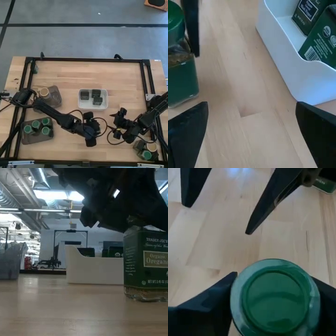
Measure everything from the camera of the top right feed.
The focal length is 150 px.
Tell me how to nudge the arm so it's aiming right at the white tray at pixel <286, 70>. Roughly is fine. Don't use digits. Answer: five centimetres to the right / zero centimetres up
